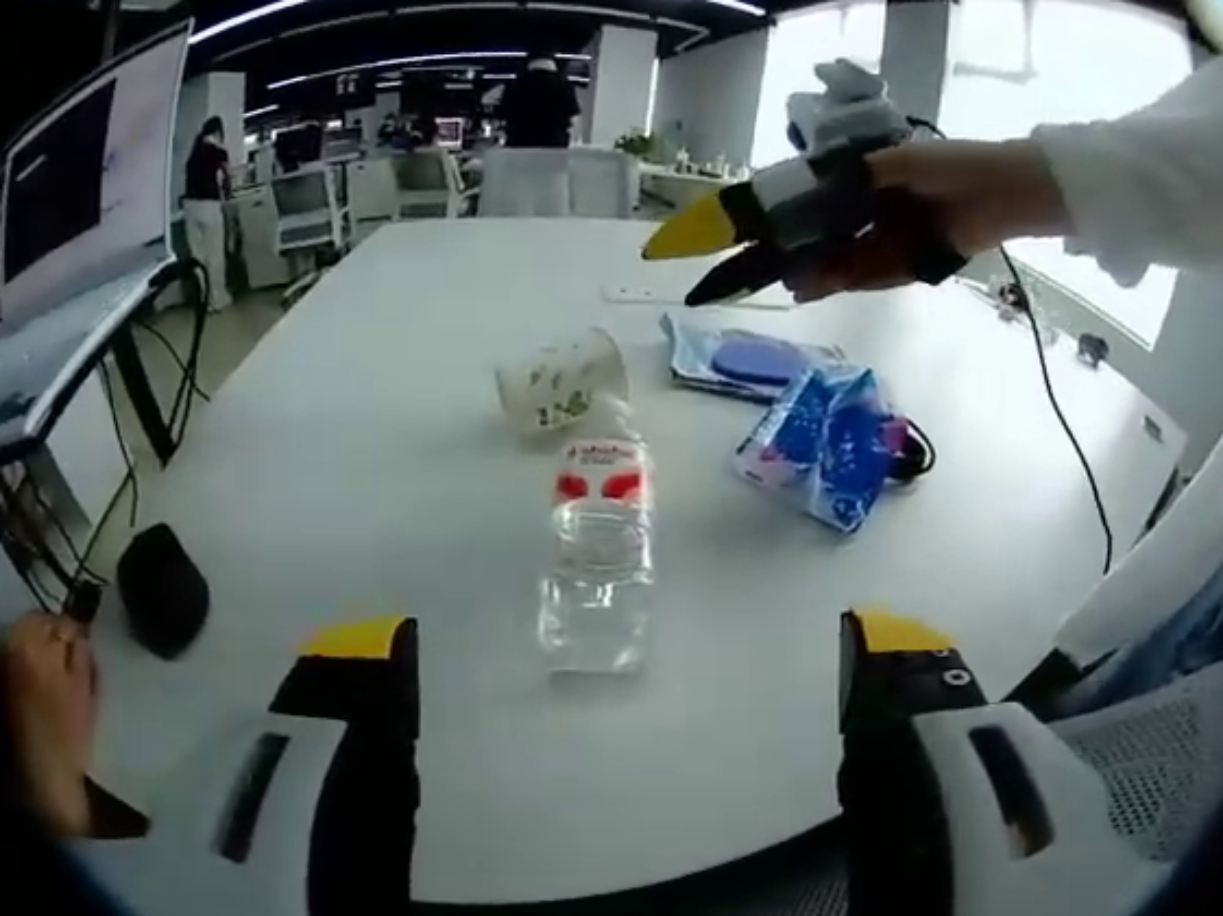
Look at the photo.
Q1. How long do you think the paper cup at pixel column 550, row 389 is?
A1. 88 millimeters

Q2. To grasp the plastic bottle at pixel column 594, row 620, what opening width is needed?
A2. 46 millimeters

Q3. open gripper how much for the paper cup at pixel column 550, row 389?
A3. 55 millimeters

